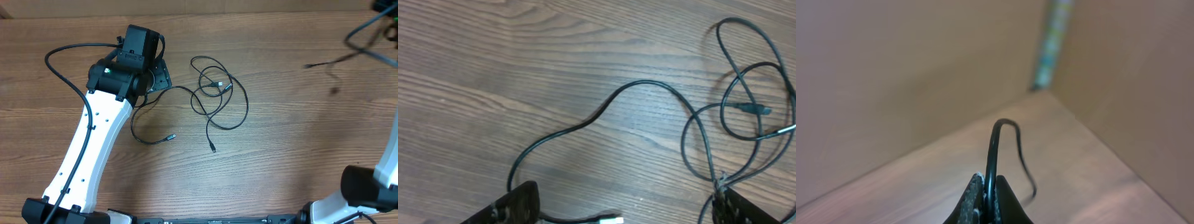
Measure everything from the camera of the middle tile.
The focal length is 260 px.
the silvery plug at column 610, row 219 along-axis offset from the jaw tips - 15.5 cm
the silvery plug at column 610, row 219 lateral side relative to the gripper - left
